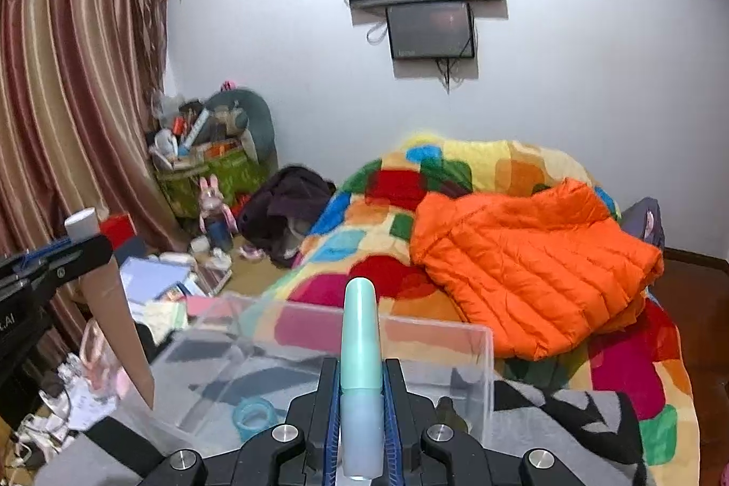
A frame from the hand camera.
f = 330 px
Q: Which side of the orange jacket @ (542, 268) would I tap, right or left as seen in the image, to move it closer to the pale green tube @ (361, 378)?
1: left
2: right
A: 2
Q: Printed on a clear overhead transparency and flipped over, which side of the pale green tube @ (361, 378) would the orange jacket @ (542, 268) show up on, left or right?
1: right
2: left
A: 2
Q: In pixel coordinates with the origin at the top-left and y increasing downward, which has the larger y value: the orange jacket @ (542, 268) or the pale green tube @ (361, 378)?
1: the pale green tube
2: the orange jacket
A: 1
Q: If the camera fired its flash, would the pale green tube @ (361, 378) catch more of that light than the orange jacket @ (542, 268)?
1: no
2: yes
A: 2
